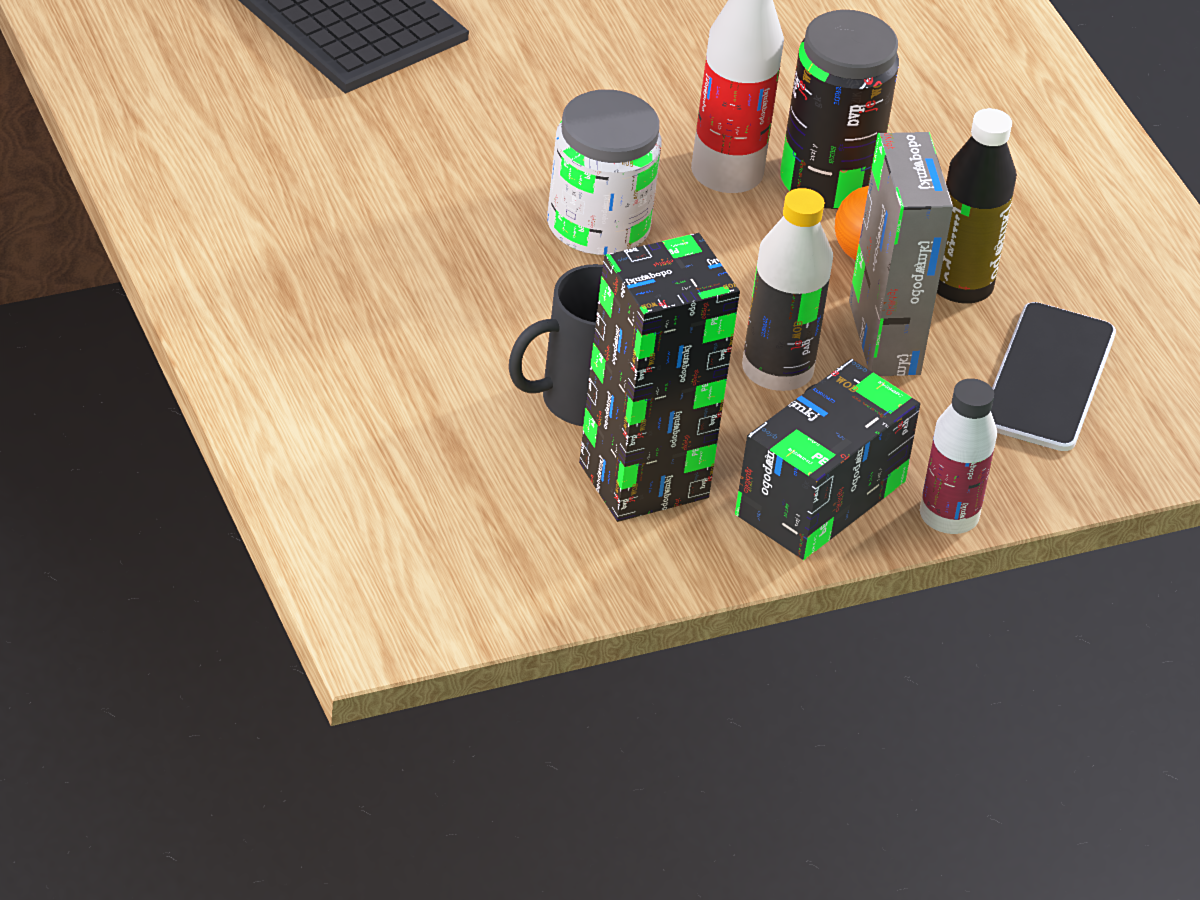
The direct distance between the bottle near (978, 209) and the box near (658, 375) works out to 0.38 metres.
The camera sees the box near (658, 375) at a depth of 3.20 metres.
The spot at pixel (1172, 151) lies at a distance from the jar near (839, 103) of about 1.76 metres.
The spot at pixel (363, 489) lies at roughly 3.29 metres from the camera.
